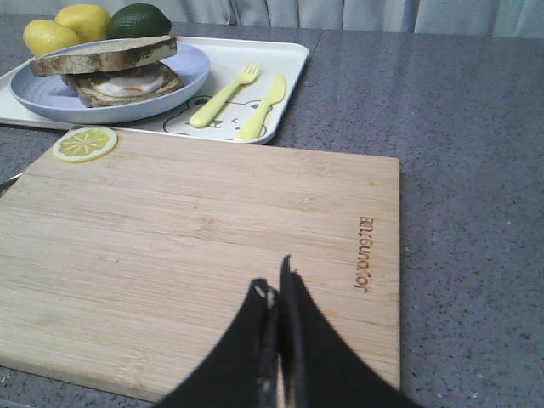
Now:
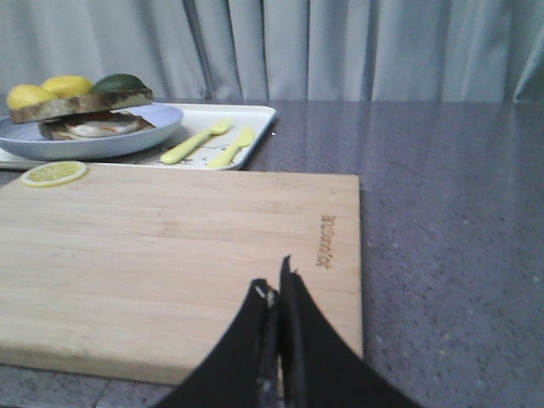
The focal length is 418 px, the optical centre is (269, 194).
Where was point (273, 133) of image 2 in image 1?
[305, 81]
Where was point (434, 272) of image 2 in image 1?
[472, 290]
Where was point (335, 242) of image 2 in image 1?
[373, 256]
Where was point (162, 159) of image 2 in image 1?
[191, 121]
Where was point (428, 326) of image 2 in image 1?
[463, 359]
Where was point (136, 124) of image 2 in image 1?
[162, 79]
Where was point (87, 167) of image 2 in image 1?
[116, 135]
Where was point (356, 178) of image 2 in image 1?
[396, 161]
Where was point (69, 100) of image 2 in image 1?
[90, 58]
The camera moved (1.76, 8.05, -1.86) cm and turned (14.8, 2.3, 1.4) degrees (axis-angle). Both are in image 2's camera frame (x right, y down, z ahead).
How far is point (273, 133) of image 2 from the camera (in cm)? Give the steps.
Match in image 1: (305, 81)
Lens distortion: small
Corrected for the turn = (305, 81) rotated by (-14.8, -2.3, -1.4) degrees = (286, 191)
Disparity in y = 191 - 133 = 58 px
Pixels from centre = 191 - 194 = -3 px
Depth = (focal length × move down - pixels from centre × move ahead) / disparity = (418 × 8.05 - (-3) × (-1.86)) / 58 = (3364.9 - 5.58) / 58 = 3359.32 / 58 = 57.9 cm
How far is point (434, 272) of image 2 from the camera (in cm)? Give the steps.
Match in image 1: (472, 290)
Lens distortion: small
Corrected for the turn = (472, 290) rotated by (-14.8, -2.3, -1.4) degrees = (474, 405)
Disparity in y = 405 - 272 = 133 px
Pixels from centre = 405 - 194 = 211 px
Depth = (focal length × move down - pixels from centre × move ahead) / disparity = (418 × 8.05 - 211 × (-1.86)) / 133 = (3364.9 - (-392.46)) / 133 = 3757.36 / 133 = 28.3 cm
